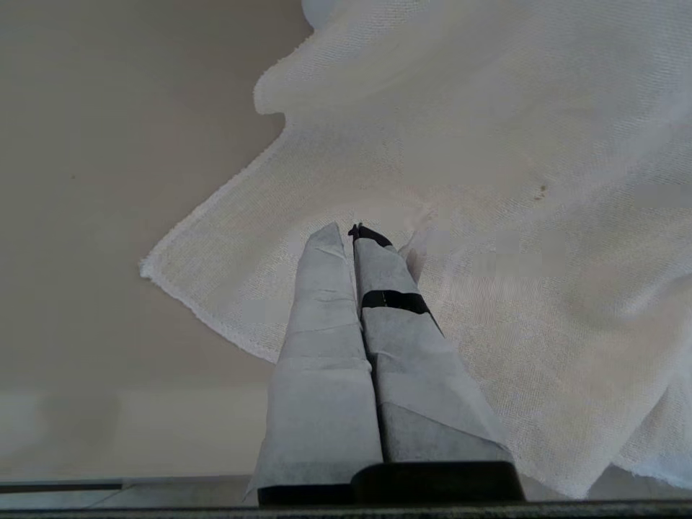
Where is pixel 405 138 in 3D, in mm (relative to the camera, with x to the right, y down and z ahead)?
(23, -47, 183)

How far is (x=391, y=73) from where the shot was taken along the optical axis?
16.7cm

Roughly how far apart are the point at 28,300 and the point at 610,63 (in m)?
0.243

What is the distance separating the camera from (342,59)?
0.163m

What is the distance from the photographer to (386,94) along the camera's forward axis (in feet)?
0.575

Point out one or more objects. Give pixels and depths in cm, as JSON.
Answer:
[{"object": "white cloth", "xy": [498, 143], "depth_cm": 17.0}]

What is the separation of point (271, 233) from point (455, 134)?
3.29 inches

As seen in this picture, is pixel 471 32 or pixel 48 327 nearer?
pixel 471 32

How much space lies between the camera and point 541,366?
0.180m

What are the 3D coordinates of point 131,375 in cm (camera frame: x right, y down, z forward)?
(-9.7, 5.2, 20.2)

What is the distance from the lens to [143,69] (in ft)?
0.663

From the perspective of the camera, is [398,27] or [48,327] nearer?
[398,27]

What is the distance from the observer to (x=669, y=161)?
0.159 meters

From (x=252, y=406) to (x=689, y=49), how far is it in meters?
0.192

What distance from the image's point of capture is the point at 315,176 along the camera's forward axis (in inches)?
7.77

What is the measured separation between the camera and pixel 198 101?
0.202m

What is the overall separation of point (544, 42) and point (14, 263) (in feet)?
0.754
